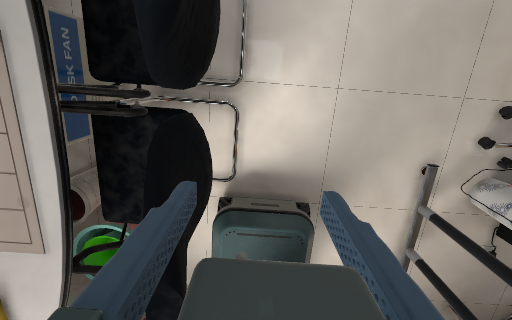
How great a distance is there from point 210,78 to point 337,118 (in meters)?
0.63

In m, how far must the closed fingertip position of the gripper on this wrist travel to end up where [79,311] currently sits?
0.11

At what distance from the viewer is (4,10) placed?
1.351 feet

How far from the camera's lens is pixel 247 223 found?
113.8cm

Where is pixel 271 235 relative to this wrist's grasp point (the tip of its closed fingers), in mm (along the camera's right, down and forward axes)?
(67, 311, 966)

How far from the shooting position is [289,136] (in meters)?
1.26

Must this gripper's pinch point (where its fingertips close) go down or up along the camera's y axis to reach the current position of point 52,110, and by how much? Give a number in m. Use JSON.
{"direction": "up", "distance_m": 0.116}

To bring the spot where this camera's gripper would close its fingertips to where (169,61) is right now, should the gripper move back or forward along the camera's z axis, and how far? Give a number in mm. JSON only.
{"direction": "forward", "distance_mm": 250}

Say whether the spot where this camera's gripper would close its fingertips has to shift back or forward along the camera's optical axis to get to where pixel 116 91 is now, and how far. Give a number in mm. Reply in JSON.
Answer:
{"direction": "forward", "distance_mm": 380}

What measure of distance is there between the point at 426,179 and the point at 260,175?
0.83 meters

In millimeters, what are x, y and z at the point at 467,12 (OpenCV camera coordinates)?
(912, -636, 1100)

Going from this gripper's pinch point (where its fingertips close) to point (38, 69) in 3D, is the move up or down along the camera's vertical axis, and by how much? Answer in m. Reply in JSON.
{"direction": "up", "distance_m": 0.180}

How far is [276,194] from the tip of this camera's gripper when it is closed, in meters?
1.21

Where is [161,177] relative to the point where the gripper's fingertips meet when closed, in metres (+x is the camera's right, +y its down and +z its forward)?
(-0.154, 0.003, 0.243)

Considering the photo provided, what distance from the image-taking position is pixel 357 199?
136.5 centimetres

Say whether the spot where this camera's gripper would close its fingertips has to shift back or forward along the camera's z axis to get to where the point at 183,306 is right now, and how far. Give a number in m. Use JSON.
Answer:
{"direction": "back", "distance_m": 0.129}

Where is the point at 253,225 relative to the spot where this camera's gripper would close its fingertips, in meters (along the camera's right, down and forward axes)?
(-0.013, 0.266, 0.966)

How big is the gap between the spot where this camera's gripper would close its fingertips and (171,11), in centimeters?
20.3

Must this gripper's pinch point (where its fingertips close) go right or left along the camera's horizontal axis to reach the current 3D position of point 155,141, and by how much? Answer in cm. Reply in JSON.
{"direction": "left", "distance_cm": 19.4}

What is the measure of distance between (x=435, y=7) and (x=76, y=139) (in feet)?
5.03
